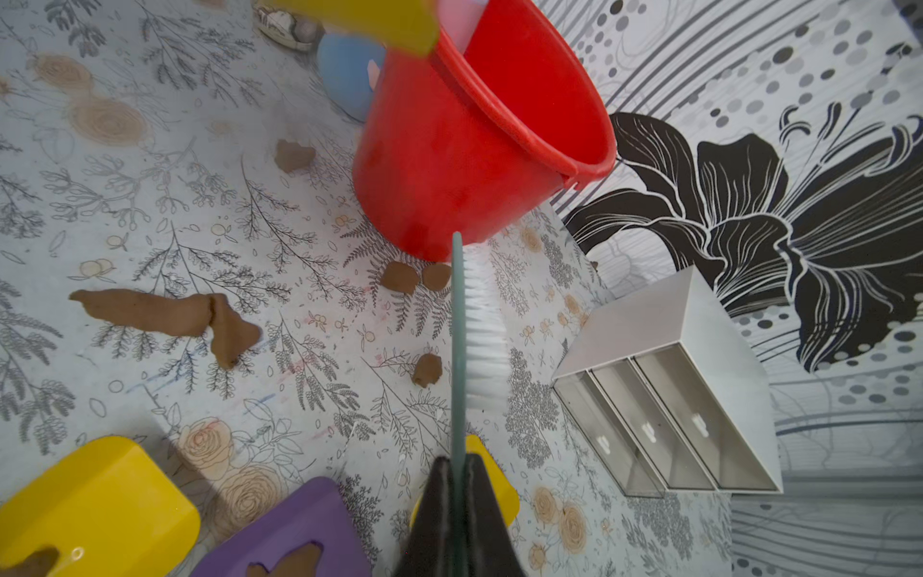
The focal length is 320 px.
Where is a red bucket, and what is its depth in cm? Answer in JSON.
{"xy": [488, 129], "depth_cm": 20.3}
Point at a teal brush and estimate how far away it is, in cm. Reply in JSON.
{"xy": [479, 329], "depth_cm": 11.5}
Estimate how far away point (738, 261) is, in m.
0.477
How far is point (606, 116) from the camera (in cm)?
29.8
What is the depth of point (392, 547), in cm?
22.9
